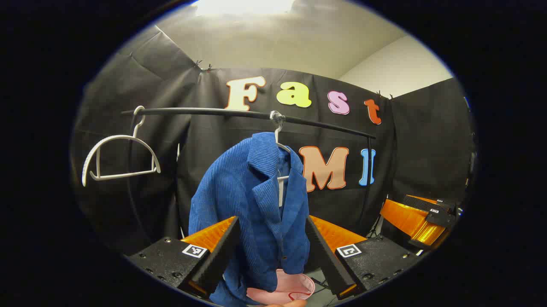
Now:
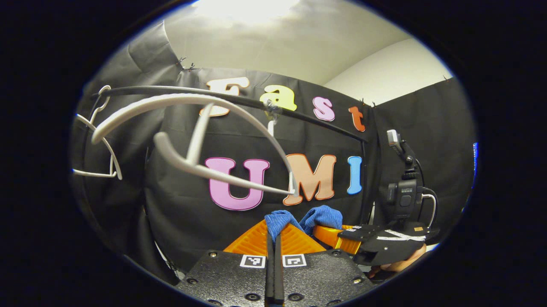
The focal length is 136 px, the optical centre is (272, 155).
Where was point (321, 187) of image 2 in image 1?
[333, 178]
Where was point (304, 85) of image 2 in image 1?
[319, 80]
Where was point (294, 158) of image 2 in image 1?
[307, 150]
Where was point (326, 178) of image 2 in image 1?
[338, 169]
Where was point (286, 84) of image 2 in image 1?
[301, 80]
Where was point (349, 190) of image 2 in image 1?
[361, 181]
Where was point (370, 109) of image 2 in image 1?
[387, 101]
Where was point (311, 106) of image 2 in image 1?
[326, 100]
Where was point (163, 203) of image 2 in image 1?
[192, 190]
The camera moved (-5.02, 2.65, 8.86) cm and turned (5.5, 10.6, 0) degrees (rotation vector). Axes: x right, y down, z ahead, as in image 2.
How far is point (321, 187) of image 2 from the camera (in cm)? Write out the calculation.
Match in image 1: (333, 178)
Lens distortion: too large to triangulate
Estimated depth ≈ 71.9 cm
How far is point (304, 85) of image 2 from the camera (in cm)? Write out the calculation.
Match in image 1: (319, 80)
Lens distortion: too large to triangulate
Estimated depth ≈ 88.1 cm
